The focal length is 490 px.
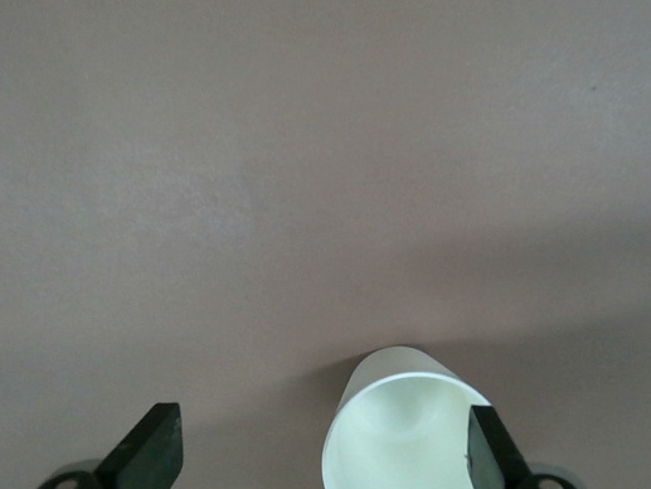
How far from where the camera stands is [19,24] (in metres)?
0.282

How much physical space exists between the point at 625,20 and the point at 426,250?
0.170 m

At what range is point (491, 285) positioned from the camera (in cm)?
27.3

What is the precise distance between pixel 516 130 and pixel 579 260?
3.24 inches

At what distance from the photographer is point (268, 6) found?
0.274 metres

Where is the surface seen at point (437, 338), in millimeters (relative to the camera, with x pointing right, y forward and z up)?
(64, 276, -54)

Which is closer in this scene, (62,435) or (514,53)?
(514,53)

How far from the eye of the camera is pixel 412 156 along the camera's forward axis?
27.2 centimetres

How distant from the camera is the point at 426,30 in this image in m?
0.269

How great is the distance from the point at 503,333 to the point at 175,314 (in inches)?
7.39

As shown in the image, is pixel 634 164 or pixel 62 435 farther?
pixel 62 435

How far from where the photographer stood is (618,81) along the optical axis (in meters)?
0.264

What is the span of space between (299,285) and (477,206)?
111mm

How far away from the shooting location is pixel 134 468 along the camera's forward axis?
0.403 feet

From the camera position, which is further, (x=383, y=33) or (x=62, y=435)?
(x=62, y=435)

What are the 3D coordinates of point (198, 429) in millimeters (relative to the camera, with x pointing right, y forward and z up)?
(-73, 286, -107)

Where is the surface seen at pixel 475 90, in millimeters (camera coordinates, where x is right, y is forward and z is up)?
(84, 269, 86)

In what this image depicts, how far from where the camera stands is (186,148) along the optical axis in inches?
11.00

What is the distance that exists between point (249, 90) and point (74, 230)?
127 mm

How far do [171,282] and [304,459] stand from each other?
12.7 cm

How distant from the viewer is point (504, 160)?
26.9 cm
